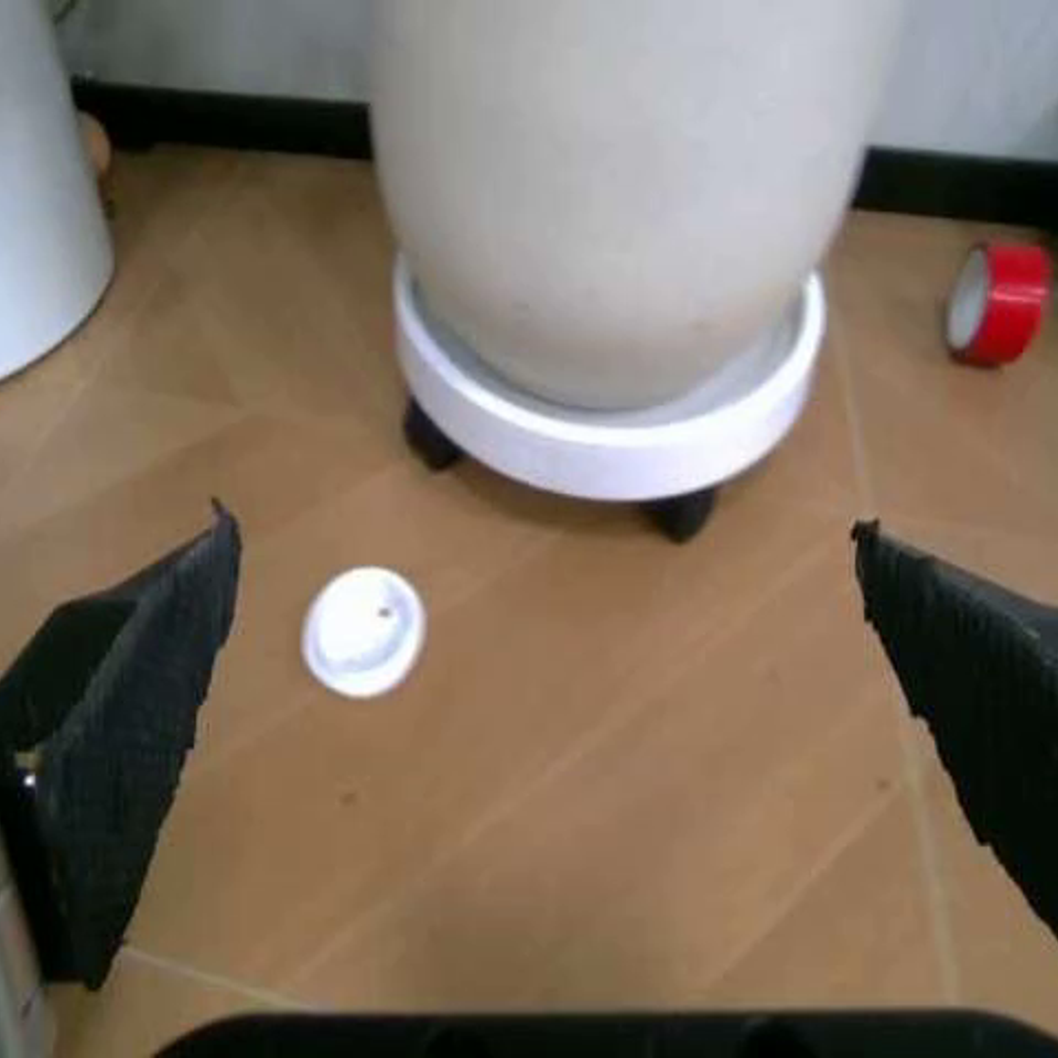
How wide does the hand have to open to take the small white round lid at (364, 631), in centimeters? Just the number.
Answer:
9.5
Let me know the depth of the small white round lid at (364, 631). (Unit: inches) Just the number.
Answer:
22.8
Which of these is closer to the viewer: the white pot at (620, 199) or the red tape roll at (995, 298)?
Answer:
white pot
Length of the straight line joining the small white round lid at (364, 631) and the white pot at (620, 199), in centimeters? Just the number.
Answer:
31.3
